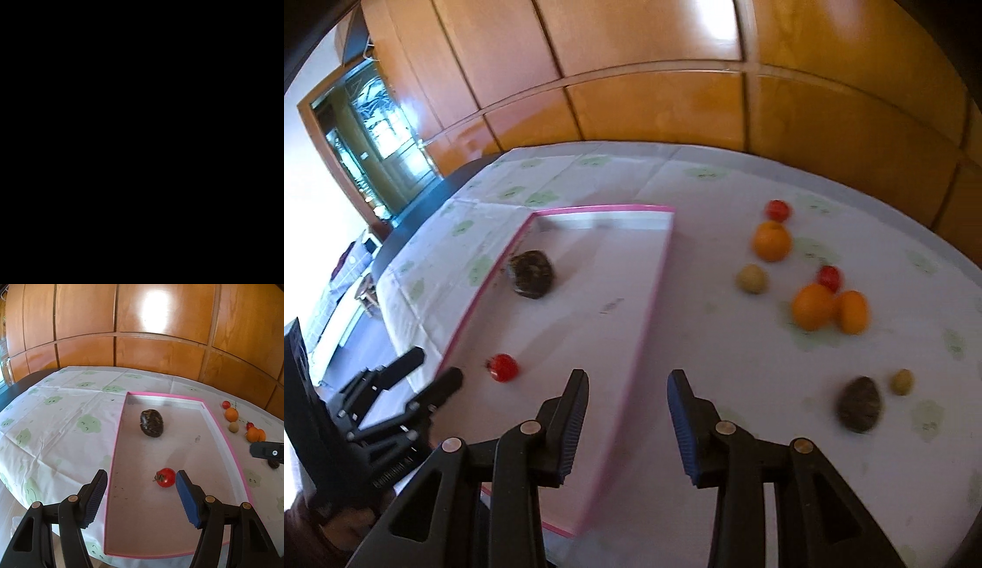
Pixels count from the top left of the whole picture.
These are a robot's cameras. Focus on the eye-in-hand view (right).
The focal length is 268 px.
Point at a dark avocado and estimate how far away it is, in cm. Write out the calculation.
Pixel: (531, 274)
Edges: (526, 250), (538, 299)
Span in the image = √((538 − 526)² + (299 − 250)²) = 50 px
Actual span ≈ 4.9 cm
Depth = focal length × actual span ÷ span in the image = 268 × 4.9 ÷ 50 = 26.3 cm
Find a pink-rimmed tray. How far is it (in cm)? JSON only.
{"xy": [604, 313], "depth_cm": 23.8}
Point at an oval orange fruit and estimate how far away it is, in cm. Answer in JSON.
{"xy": [854, 311], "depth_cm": 16.7}
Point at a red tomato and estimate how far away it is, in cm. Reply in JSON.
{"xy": [502, 366], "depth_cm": 20.5}
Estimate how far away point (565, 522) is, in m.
0.144
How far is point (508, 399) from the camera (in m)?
0.209
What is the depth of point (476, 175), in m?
0.602
